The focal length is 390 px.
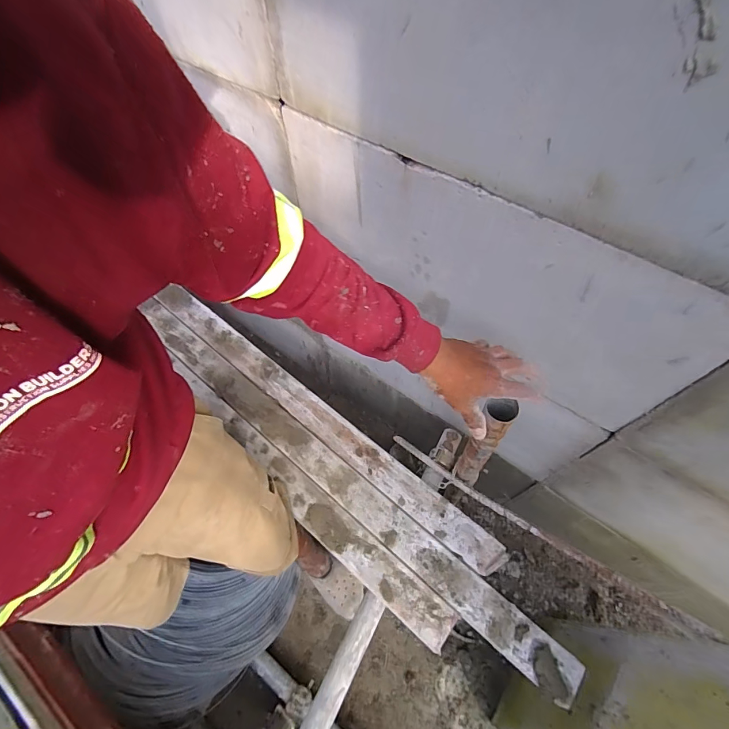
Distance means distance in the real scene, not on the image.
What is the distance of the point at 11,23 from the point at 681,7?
1.439ft

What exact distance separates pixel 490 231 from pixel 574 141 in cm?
16.0

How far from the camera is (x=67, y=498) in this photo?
0.787ft

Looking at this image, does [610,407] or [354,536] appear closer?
[610,407]

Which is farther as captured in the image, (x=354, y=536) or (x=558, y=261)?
(x=354, y=536)

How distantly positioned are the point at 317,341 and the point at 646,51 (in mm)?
1040

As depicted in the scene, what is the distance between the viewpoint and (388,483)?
2.848ft

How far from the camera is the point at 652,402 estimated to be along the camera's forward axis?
599 millimetres

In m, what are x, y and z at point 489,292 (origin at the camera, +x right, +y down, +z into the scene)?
(0.211, -0.121, 0.652)

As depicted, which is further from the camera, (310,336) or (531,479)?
(310,336)

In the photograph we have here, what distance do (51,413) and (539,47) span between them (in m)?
0.50

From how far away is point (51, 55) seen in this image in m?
0.14

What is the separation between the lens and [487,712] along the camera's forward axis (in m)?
1.04

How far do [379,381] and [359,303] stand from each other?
781 mm

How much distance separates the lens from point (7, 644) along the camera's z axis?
2.250 ft

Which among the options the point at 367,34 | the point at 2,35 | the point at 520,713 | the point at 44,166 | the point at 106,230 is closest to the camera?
the point at 2,35

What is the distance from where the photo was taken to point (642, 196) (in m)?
0.42

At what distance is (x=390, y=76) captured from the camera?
1.643 feet

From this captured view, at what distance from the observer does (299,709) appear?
0.95 m

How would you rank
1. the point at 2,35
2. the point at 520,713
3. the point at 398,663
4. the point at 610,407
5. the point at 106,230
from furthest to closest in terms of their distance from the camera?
the point at 398,663
the point at 520,713
the point at 610,407
the point at 106,230
the point at 2,35

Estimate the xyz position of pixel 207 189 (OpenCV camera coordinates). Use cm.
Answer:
(-10.5, -11.6, 25.7)

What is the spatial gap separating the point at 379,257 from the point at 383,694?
3.802 feet

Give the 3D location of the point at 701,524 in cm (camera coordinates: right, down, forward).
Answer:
(63.3, 30.0, 72.5)
